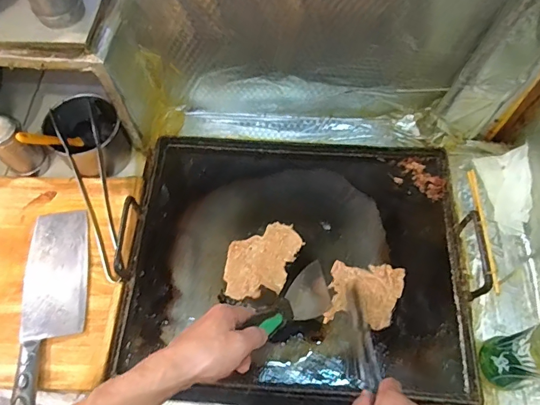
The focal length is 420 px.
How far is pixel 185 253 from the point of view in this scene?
2.144 ft

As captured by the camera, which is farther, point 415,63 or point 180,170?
point 180,170

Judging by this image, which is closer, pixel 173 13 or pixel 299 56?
pixel 173 13

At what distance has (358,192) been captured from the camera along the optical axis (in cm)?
67.0

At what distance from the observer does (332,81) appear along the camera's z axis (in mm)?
696

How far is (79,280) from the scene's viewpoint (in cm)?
61.0

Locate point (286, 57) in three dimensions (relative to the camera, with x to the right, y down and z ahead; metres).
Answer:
(0.026, -0.226, 0.659)

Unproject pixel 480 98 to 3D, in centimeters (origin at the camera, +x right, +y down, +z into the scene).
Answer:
(31.4, -15.5, 63.0)

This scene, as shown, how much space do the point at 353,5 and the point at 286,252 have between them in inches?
14.20

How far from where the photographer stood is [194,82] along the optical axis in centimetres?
71.3

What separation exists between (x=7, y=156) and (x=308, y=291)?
19.75 inches

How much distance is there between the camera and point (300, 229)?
2.207 ft

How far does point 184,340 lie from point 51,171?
461 mm

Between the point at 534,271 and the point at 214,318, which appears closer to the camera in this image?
the point at 214,318

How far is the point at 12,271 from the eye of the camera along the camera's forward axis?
0.611 meters

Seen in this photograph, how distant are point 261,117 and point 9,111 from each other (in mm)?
452

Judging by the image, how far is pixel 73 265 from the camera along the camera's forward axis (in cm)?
61.9

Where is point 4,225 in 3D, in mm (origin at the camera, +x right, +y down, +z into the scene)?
(-406, 35, 646)

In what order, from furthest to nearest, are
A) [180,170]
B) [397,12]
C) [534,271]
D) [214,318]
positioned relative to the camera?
[180,170] > [534,271] > [397,12] > [214,318]

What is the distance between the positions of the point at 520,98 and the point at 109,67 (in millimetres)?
600

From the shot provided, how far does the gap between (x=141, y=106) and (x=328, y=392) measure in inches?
20.48

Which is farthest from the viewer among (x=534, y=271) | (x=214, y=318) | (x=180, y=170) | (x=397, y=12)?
(x=180, y=170)

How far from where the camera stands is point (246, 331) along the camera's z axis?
45.0 centimetres
